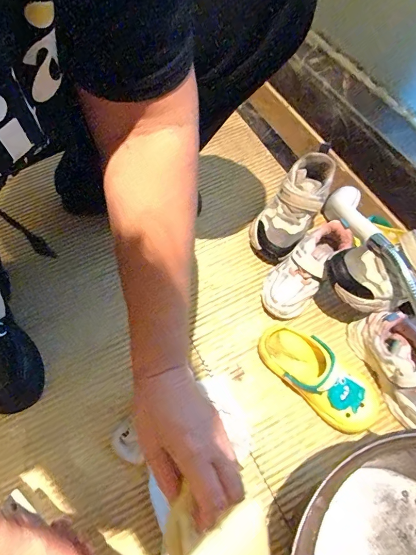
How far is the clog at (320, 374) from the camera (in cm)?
48.5
